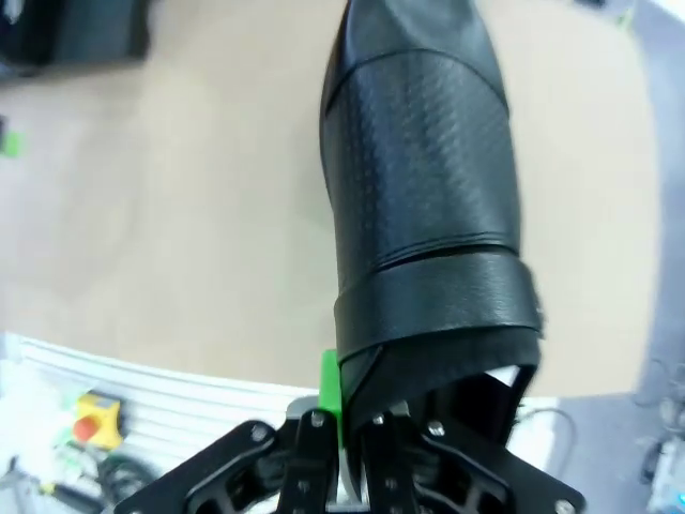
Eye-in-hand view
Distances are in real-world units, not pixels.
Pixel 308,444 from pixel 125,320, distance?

0.419 meters

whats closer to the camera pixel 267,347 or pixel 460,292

pixel 460,292

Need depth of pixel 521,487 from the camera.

0.071 meters

